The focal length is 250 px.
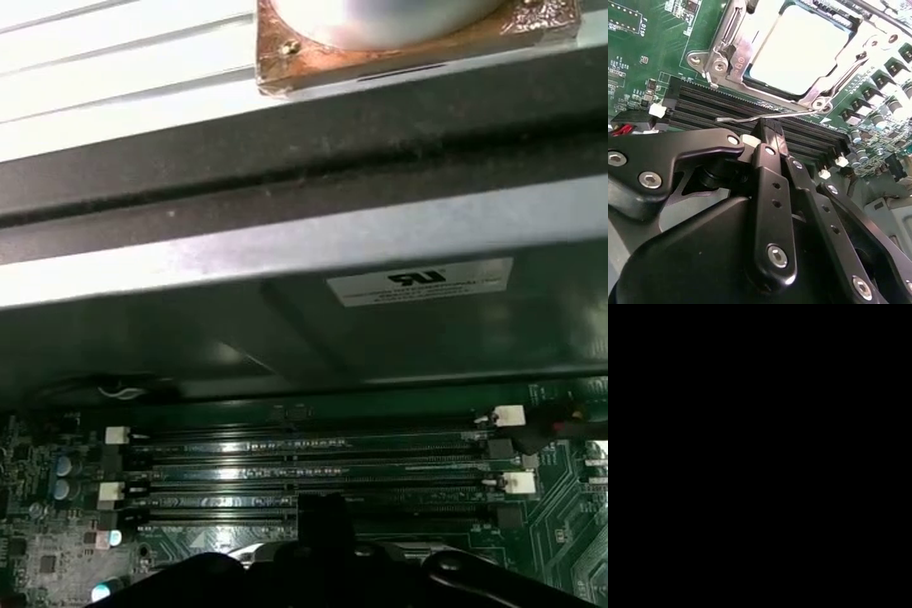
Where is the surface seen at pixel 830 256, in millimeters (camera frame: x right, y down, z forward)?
(20, 30, 74)

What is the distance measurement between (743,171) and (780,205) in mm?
33

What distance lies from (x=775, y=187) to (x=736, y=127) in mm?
90

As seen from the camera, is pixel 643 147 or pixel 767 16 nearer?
pixel 643 147

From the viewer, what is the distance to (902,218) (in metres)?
0.209

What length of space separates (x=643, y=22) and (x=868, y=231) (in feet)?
0.452

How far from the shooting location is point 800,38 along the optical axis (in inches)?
4.95

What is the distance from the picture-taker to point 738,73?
0.137 m

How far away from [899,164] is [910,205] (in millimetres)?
37

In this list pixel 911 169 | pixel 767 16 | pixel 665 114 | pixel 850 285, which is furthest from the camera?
pixel 911 169

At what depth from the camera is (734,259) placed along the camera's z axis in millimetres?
66

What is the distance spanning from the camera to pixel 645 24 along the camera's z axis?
0.118m

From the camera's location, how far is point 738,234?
74 millimetres

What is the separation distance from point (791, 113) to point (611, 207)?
0.133 meters

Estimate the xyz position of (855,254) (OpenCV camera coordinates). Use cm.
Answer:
(2.9, 3.2, 7.8)

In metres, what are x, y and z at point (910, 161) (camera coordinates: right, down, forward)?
(0.136, 0.009, 0.235)

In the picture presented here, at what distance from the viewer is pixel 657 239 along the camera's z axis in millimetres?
61

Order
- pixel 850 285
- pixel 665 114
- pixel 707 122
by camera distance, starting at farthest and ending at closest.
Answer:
1. pixel 707 122
2. pixel 665 114
3. pixel 850 285

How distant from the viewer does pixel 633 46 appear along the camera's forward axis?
0.125 meters

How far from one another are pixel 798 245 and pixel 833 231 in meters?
0.012

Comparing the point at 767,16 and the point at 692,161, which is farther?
the point at 767,16

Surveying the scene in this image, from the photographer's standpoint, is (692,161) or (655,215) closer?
(655,215)

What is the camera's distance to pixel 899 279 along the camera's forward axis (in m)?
0.083
